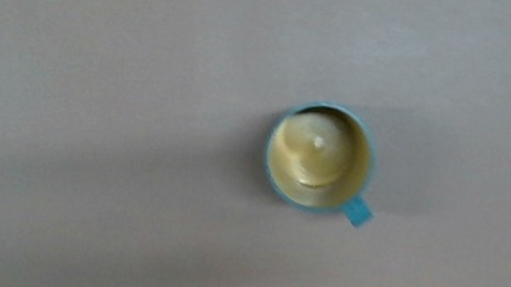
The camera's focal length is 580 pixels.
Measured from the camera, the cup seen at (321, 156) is 530 millimetres away.
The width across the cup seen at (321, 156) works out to 96 millimetres.
